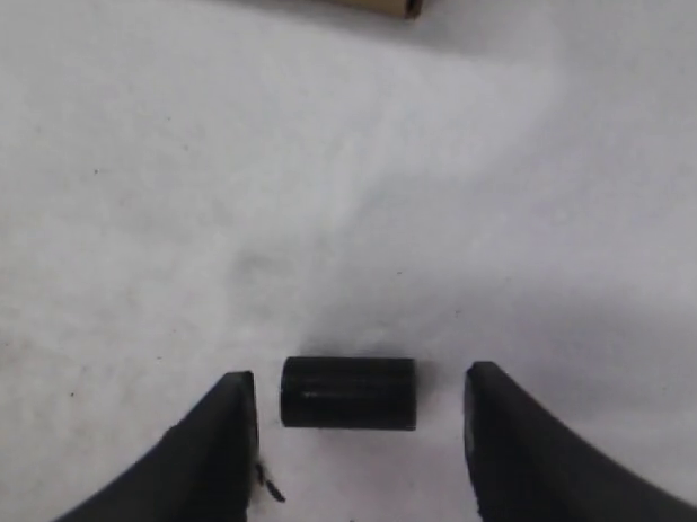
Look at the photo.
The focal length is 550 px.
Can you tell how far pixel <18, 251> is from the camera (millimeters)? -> Roughly 149 mm.
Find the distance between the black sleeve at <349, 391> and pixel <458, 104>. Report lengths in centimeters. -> Roughly 7.7 cm.
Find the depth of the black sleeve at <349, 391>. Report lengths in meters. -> Roughly 0.138 m.
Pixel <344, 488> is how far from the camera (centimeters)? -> Roughly 15.3 cm.
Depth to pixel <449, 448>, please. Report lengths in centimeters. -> Roughly 15.0 cm.
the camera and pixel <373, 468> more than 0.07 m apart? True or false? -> True.
